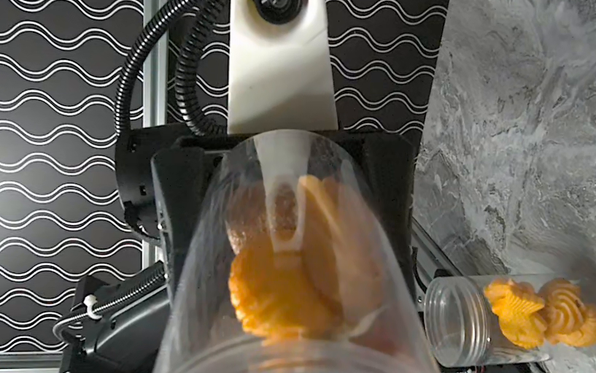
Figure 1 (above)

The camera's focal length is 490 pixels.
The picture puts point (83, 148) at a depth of 69.0 cm.
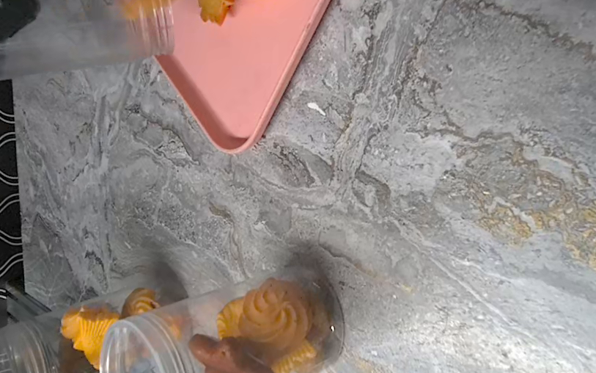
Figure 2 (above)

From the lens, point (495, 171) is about 22.3 cm away.
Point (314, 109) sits 29.8 cm from the camera.
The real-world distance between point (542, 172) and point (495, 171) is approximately 2.1 cm.
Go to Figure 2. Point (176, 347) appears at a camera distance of 22.3 cm.
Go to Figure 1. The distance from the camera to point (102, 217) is 72.8 cm.
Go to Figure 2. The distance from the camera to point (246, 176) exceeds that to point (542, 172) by 14.0 cm.
